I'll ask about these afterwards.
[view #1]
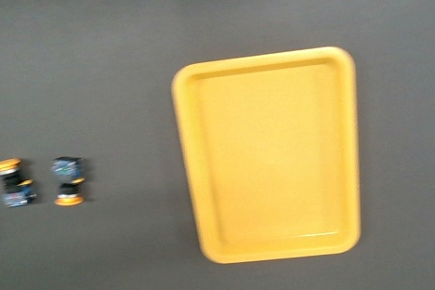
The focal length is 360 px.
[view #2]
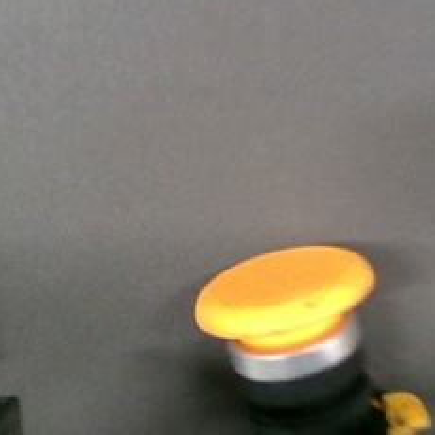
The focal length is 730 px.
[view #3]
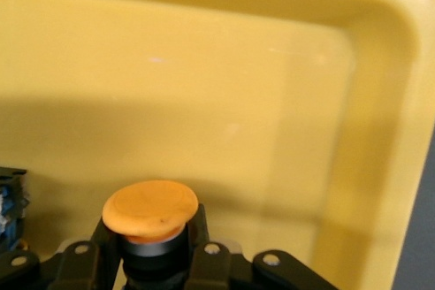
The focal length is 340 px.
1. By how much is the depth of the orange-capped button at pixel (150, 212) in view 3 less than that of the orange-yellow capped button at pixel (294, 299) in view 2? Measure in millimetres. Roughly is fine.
21 millimetres.
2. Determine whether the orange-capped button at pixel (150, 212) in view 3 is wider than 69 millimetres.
No.
